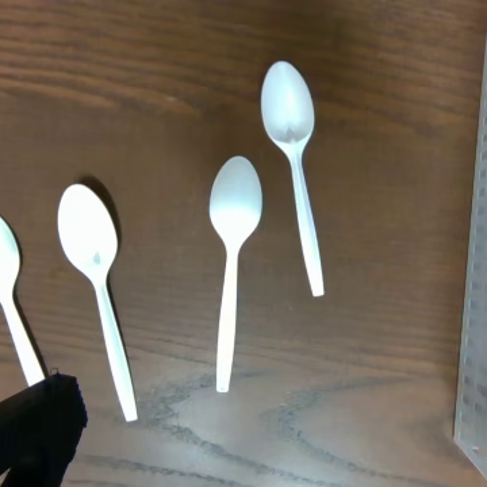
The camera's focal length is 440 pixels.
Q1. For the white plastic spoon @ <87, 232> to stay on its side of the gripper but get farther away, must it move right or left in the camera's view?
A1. Left.

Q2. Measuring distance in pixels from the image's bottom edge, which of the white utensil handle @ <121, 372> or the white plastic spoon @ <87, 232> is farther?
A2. The white plastic spoon.

